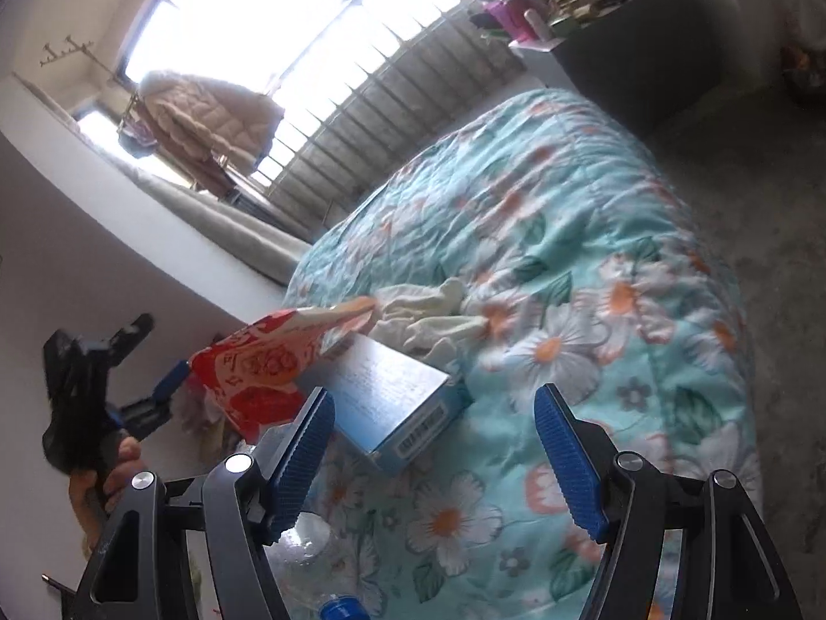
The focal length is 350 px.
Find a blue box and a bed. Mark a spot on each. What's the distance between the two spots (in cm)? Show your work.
Blue box: pixel (395, 404), depth ≈ 20.1 cm
Bed: pixel (587, 250), depth ≈ 20.2 cm
Offset across the image ≈ 14.9 cm
Depth offset = 20.2 − 20.1 = 0.1 cm
Straight-line distance = √(offset across the image² + depth offset²) = √(14.9² + 0.1²) = 14.9 cm
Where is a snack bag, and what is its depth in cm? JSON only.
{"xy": [261, 381], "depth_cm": 25.4}
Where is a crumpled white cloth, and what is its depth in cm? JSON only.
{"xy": [427, 313], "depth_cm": 26.8}
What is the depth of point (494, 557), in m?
0.146
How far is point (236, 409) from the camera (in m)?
0.243
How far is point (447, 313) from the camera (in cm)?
26.9
